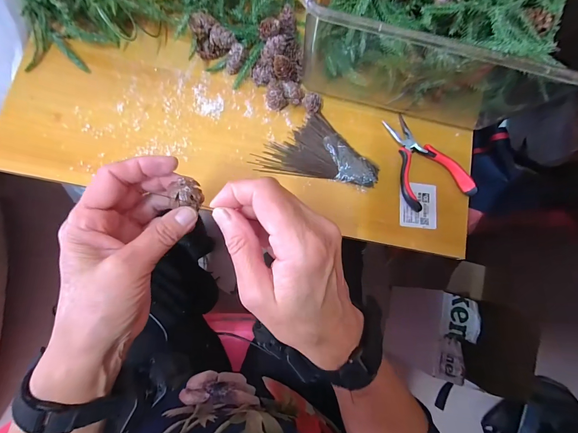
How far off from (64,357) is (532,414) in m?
1.109

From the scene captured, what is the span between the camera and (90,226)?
0.175m

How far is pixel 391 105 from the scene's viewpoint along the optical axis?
15.62 inches

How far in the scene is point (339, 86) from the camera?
0.379m

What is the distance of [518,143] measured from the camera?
63.5 centimetres

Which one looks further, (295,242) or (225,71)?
(225,71)

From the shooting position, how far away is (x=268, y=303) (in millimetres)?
164

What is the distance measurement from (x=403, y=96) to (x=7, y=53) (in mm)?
501

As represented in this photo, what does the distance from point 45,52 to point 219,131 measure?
0.235m

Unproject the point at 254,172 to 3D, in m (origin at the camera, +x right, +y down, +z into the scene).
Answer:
(-0.045, -0.056, 0.362)

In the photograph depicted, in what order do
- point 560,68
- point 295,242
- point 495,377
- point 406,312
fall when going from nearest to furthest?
1. point 295,242
2. point 560,68
3. point 406,312
4. point 495,377

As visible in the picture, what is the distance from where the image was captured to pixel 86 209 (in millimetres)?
176

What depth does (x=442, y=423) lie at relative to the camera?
2.703 feet

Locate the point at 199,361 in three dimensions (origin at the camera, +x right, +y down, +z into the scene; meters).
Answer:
(-0.137, 0.221, 0.428)

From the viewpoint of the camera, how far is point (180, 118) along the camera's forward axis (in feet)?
1.181

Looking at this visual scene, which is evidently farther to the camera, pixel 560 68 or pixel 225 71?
pixel 225 71

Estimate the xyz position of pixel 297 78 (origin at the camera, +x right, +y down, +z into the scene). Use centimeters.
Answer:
(1.0, -17.8, 37.3)

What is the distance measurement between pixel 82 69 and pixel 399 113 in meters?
0.412

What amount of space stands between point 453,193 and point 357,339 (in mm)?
289

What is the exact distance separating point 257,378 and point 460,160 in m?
0.400

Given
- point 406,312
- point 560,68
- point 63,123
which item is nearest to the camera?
point 560,68

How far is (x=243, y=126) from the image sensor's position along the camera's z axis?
37.0 centimetres

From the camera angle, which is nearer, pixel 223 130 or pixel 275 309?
pixel 275 309
